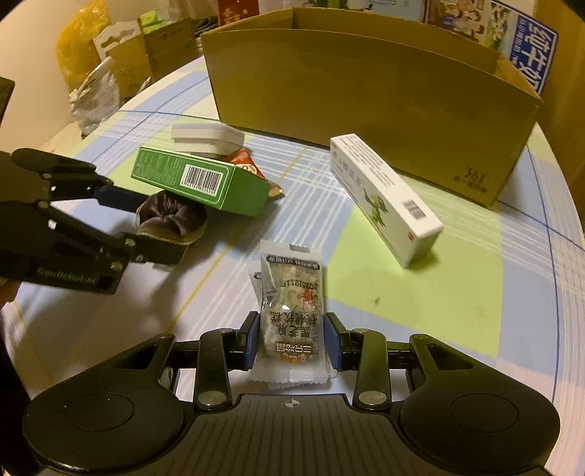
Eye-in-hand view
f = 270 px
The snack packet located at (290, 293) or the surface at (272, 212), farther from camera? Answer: the surface at (272, 212)
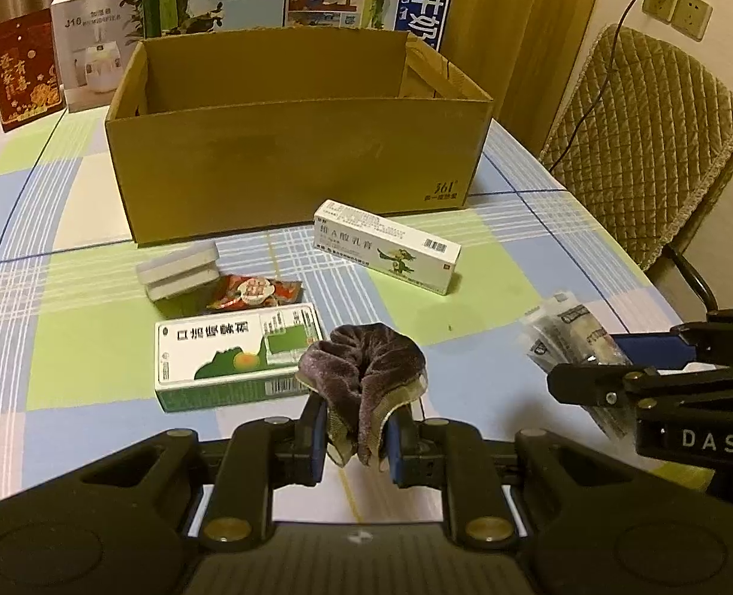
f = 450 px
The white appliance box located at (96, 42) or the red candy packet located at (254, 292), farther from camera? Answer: the white appliance box
